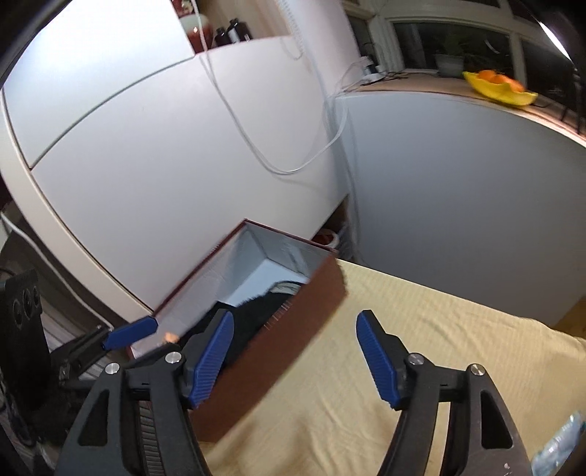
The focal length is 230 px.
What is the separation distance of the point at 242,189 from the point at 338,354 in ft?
1.06

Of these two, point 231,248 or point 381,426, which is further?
point 231,248

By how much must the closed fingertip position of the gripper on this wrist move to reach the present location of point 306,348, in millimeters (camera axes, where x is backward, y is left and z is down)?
(-163, -15, 92)

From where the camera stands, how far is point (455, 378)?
6.2 cm

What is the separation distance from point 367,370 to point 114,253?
382mm

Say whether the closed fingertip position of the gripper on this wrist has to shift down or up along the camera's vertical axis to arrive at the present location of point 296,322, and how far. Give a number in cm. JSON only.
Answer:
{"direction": "down", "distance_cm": 4.1}

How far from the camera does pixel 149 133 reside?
241mm

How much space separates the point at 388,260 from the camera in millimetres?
825

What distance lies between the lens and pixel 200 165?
324 mm

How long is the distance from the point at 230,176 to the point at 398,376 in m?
0.39

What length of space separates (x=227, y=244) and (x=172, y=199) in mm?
119

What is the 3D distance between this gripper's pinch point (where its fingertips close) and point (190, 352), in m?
0.07

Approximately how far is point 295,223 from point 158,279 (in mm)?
344

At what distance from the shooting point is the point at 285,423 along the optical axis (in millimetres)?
228

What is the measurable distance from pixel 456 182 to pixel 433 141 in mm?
120

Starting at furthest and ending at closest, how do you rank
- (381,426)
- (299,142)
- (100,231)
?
(299,142)
(100,231)
(381,426)

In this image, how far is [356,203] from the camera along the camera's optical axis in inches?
28.72

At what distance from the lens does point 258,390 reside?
9.56 inches

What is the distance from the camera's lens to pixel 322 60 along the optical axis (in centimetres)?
43.0

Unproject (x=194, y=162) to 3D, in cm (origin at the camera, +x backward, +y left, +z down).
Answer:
(-31.4, 15.9, -14.6)

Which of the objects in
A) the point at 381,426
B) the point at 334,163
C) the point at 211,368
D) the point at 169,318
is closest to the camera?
the point at 211,368

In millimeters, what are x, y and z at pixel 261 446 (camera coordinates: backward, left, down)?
(-210, 42, 246)

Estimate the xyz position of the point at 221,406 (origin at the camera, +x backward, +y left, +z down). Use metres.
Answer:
(-0.200, 0.081, 0.168)

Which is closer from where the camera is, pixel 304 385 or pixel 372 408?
pixel 372 408

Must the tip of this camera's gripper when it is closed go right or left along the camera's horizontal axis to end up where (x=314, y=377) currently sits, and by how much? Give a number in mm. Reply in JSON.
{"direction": "right", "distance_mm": 25}

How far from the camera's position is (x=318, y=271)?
25.0 centimetres

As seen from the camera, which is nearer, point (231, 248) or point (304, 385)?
point (304, 385)
